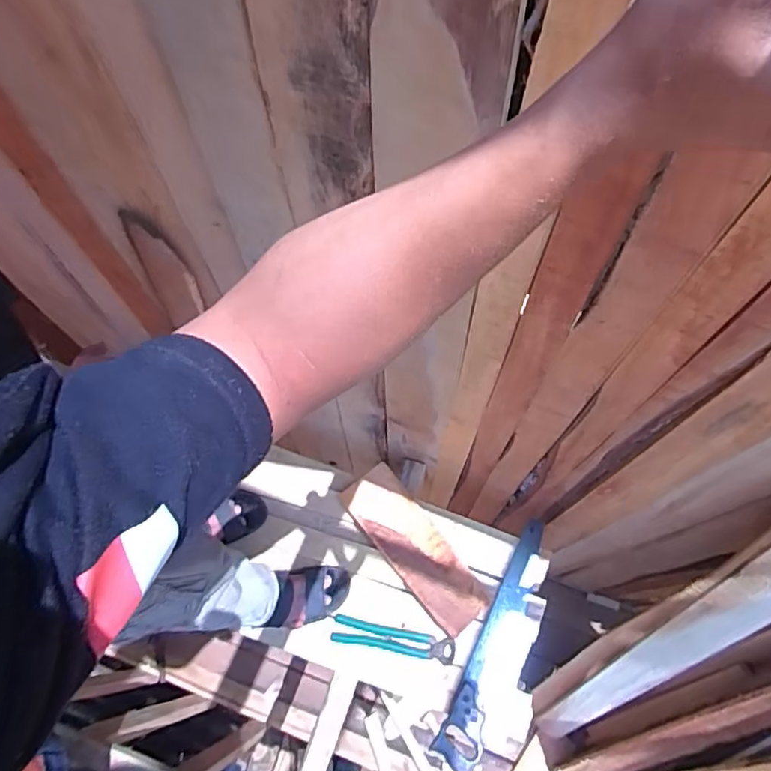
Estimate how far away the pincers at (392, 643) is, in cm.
119.8
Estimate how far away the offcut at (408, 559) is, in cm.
125.4
